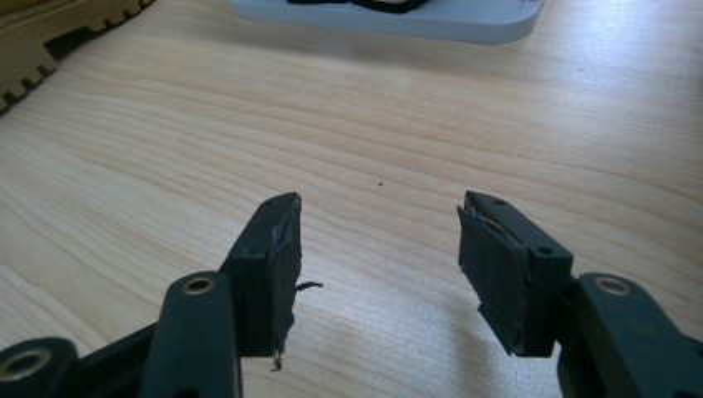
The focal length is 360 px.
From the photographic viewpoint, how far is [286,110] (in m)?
0.21

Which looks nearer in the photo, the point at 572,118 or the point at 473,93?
the point at 572,118

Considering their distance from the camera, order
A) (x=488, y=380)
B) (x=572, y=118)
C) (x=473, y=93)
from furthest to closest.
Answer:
1. (x=473, y=93)
2. (x=572, y=118)
3. (x=488, y=380)

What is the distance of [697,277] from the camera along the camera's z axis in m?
0.12

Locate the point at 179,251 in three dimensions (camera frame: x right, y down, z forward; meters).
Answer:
(-0.076, 0.024, 0.161)

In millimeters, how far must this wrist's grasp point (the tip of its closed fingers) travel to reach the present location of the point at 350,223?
44

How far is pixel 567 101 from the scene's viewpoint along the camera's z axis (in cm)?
17.6

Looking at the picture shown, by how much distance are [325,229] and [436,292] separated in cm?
5.3

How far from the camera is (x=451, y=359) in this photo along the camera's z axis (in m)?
0.12

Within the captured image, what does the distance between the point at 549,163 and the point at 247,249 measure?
13.8cm

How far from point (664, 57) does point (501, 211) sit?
6.88 inches

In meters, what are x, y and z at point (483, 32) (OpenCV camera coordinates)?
(0.079, -0.099, 0.213)

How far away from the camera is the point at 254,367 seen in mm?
123

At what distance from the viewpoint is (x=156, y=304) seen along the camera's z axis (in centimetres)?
14.7

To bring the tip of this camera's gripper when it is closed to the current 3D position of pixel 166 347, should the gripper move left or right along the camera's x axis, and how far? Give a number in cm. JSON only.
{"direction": "left", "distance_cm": 3.6}

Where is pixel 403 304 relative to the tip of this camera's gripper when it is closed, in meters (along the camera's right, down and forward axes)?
(0.010, 0.032, 0.017)

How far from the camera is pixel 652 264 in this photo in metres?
0.12

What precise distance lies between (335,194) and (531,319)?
106mm

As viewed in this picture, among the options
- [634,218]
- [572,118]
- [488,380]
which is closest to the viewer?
[488,380]

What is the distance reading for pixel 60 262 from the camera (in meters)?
0.17

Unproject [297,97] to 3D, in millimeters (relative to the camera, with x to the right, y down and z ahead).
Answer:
(-32, -61, 216)

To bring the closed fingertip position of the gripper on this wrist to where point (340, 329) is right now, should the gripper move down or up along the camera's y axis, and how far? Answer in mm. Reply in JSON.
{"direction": "down", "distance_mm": 40}

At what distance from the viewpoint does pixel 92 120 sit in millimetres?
241

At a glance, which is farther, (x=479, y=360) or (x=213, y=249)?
(x=213, y=249)

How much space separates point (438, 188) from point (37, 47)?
1.119ft

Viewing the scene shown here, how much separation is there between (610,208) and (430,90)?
0.342 ft

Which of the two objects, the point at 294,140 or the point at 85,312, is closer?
the point at 85,312
